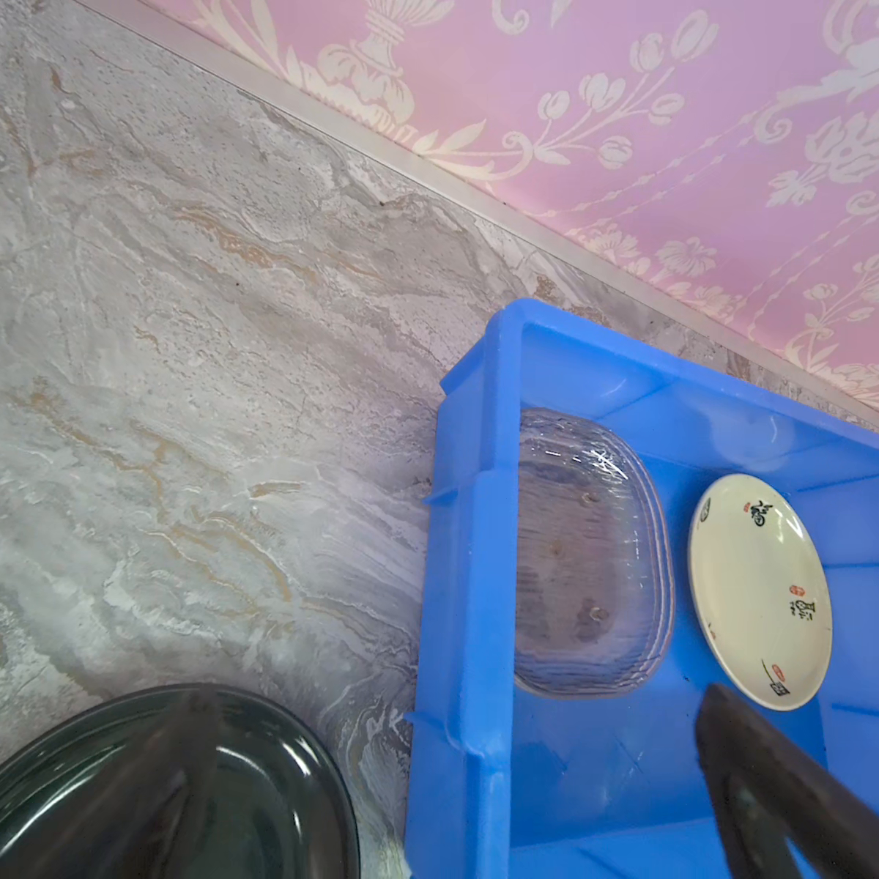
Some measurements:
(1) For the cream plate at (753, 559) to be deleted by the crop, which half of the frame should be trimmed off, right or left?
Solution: right
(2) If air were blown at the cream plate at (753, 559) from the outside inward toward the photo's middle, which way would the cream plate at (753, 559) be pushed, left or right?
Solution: left
